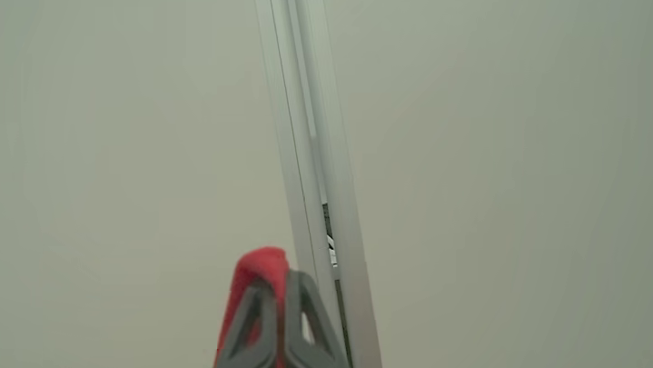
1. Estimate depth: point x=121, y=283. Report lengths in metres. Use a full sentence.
Along the camera's viewing axis, point x=121, y=283 is 0.383 m out.
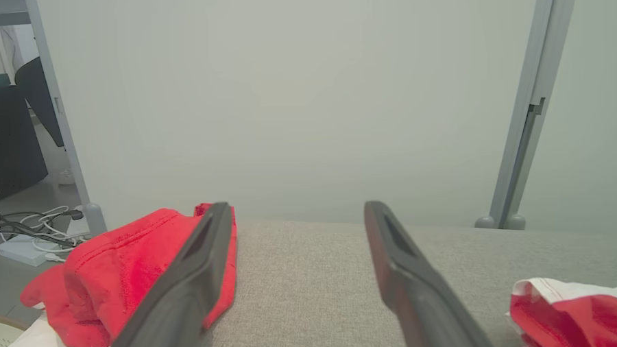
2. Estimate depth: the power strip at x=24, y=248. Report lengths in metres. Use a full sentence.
Along the camera's viewing axis, the power strip at x=24, y=248 is 1.099 m out.
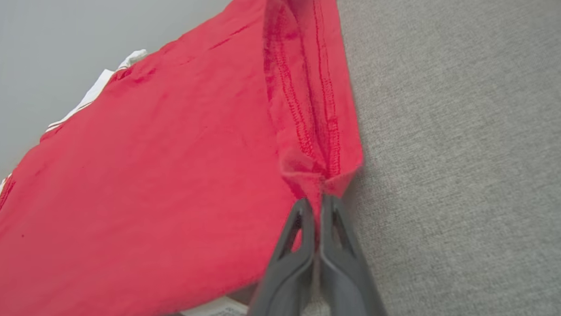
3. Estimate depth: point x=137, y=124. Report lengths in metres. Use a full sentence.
Along the camera's viewing axis, point x=137, y=124 is 0.302 m out.
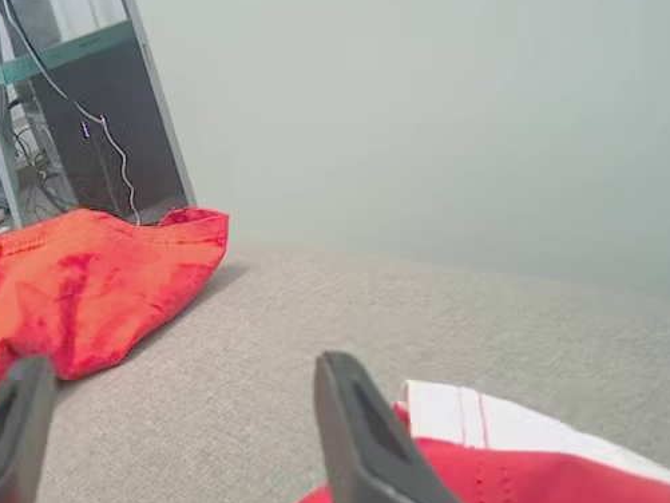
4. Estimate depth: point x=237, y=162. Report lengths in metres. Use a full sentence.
Along the camera's viewing axis, point x=237, y=162 is 0.994 m out.
